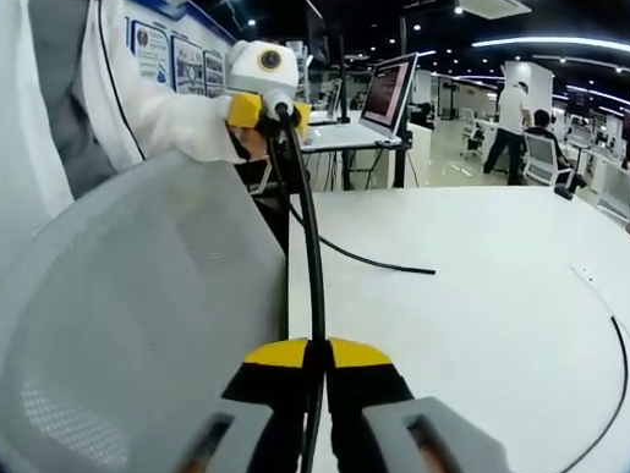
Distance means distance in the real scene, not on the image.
The estimated distance from pixel 422,220 to pixel 200,264 is 46.7 cm.
Between pixel 200,264 and pixel 425,51, the one closer to the camera is pixel 200,264.
Between pixel 376,109 and pixel 211,309, the object deeper in the scene is pixel 376,109.
